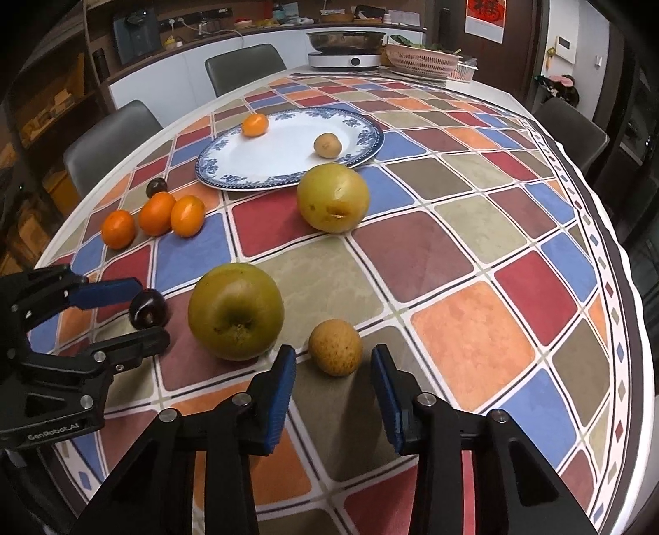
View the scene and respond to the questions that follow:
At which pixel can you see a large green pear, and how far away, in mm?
[235, 310], 104 mm

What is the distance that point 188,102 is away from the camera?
805 mm

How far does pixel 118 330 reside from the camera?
0.14 metres

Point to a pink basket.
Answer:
[421,59]

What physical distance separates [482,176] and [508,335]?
0.18m

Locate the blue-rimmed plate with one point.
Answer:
(268, 164)

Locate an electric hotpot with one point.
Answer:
[346, 51]

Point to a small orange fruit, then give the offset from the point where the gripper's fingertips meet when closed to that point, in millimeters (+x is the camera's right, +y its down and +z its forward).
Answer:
(254, 125), offset (-102, -239, 139)

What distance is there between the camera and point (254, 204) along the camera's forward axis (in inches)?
8.03

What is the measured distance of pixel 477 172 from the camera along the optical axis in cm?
23.0

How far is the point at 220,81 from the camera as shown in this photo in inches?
24.28

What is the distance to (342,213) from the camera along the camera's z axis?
5.84 inches

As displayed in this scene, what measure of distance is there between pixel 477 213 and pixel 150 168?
0.43m

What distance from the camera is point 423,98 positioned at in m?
0.40

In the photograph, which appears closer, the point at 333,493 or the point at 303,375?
the point at 333,493

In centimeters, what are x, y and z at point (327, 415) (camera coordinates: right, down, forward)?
(-0.3, 6.5, 11.4)

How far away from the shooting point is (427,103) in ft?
1.23

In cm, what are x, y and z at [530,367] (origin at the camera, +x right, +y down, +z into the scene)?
(12.3, 5.3, 11.7)

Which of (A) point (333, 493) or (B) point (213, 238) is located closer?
(A) point (333, 493)

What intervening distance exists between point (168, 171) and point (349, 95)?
0.35m

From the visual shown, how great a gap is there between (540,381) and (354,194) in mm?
168

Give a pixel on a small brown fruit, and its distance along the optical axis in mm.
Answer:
[327, 145], 219 mm

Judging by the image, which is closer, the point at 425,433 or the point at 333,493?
the point at 425,433
